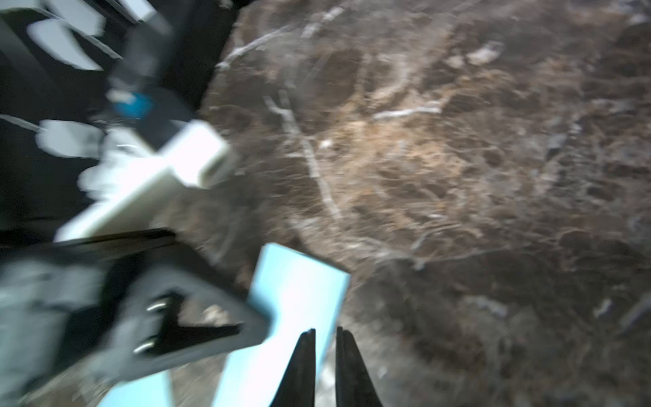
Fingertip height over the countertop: 3.9 cm.
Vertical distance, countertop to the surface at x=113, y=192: 9.6 cm.
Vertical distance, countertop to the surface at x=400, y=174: 0.0 cm.
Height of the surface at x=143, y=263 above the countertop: 7.6 cm.
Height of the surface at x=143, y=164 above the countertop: 9.1 cm.
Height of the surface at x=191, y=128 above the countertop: 8.2 cm.
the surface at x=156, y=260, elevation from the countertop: 7.3 cm.
